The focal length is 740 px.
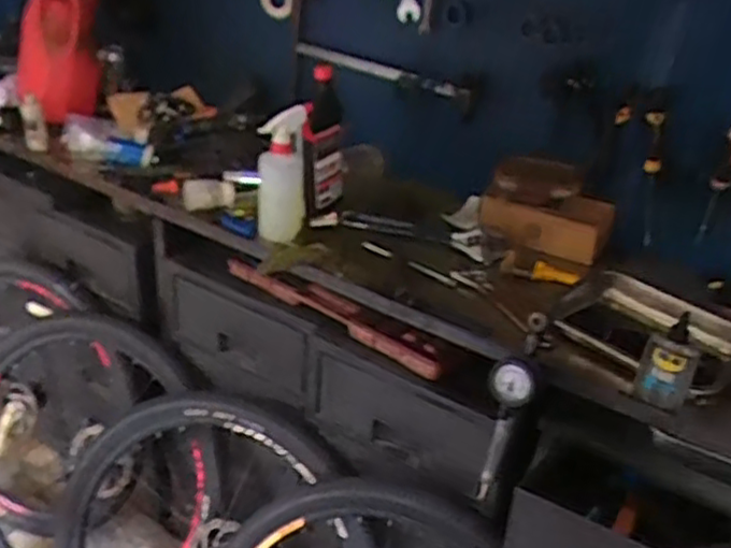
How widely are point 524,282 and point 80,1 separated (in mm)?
1111

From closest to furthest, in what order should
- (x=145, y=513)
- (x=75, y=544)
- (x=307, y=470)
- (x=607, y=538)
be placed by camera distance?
1. (x=607, y=538)
2. (x=307, y=470)
3. (x=75, y=544)
4. (x=145, y=513)

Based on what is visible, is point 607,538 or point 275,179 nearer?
point 607,538

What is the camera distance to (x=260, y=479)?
1521 millimetres

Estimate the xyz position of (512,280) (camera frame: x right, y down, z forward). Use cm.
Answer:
(23.3, 1.1, 117.4)

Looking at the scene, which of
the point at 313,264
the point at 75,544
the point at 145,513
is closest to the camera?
the point at 313,264

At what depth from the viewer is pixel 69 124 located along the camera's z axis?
1.448 meters

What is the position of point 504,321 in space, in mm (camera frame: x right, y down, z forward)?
(199, 68, 1056)

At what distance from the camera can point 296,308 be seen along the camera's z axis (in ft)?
4.107

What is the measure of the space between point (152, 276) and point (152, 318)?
3.55 inches

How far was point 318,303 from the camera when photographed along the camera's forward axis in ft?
4.035

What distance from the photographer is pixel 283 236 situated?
1.249m

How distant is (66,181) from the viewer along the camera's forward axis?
1.463 meters

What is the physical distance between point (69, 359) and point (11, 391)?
145 millimetres

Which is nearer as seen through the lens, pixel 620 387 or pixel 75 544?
pixel 620 387

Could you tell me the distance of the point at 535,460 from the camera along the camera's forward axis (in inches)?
42.36

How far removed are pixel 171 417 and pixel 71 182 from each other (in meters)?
0.497

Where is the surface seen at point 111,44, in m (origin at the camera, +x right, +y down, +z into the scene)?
(-0.610, -0.551, 1.770)

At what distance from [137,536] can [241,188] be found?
81.3 centimetres

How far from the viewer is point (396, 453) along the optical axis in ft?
3.898

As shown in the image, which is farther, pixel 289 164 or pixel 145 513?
pixel 145 513

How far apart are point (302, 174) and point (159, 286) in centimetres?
38.0

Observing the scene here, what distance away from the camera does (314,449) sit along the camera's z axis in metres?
1.235
